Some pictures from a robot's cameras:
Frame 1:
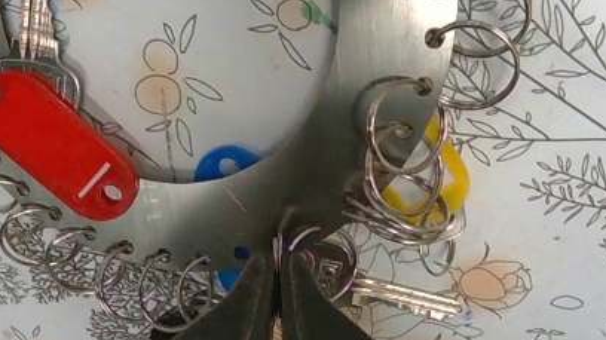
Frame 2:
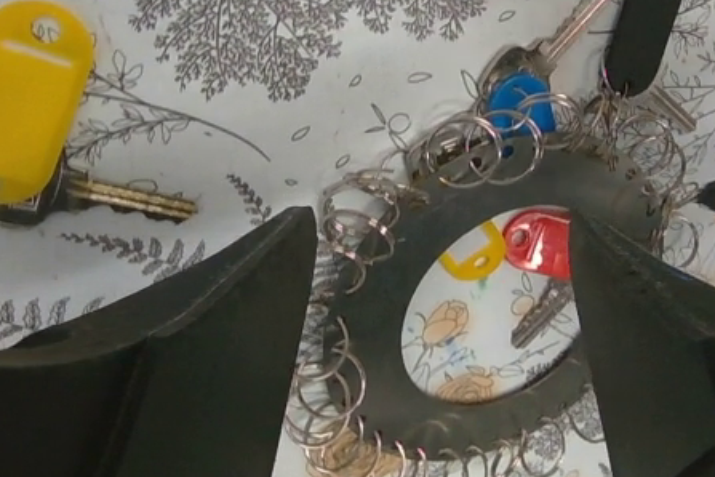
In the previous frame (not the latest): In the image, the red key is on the left.
